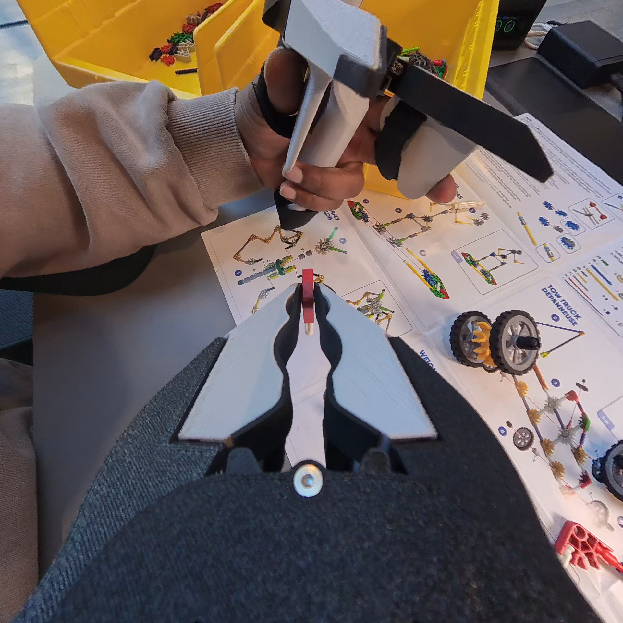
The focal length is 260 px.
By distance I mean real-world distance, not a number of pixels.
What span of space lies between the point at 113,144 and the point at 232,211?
11.0cm

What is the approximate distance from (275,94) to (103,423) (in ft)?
0.842

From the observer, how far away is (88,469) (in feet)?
0.622

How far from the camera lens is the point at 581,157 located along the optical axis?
0.305 metres

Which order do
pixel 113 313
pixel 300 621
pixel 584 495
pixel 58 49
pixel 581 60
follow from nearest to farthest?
pixel 300 621 < pixel 584 495 < pixel 113 313 < pixel 58 49 < pixel 581 60

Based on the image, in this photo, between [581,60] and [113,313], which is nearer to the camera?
[113,313]

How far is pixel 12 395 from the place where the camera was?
0.237m

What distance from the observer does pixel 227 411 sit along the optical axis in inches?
2.72

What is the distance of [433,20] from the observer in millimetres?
342

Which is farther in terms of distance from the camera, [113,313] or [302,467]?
[113,313]

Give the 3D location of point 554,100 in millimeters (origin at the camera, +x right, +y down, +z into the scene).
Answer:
(324, -281, 348)

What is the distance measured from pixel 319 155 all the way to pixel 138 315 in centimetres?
20.3

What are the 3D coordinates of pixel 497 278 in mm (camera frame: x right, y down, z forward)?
(175, -31, 246)

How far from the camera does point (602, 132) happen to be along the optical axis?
323mm

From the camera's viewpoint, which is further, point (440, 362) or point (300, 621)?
point (440, 362)

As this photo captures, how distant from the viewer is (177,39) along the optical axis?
0.382m

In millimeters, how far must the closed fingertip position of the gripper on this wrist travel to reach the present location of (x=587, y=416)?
239

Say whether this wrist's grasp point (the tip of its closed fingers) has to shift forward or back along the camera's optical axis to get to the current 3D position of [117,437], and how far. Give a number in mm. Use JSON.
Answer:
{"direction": "forward", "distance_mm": 45}

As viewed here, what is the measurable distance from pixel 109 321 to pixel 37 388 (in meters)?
0.071

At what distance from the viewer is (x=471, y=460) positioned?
0.059 m

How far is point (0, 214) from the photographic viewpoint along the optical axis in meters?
0.177

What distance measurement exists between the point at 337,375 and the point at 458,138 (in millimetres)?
157

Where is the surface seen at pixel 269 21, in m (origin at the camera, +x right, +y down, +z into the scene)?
(-0.019, -0.134, 0.121)

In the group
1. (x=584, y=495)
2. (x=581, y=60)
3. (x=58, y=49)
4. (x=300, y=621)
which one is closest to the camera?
(x=300, y=621)

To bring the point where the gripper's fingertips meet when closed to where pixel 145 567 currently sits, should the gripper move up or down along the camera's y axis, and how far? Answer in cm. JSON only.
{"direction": "down", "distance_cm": 5.5}

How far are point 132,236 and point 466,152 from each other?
0.245 metres

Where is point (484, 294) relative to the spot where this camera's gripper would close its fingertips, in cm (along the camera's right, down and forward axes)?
(15.9, -0.2, 8.9)
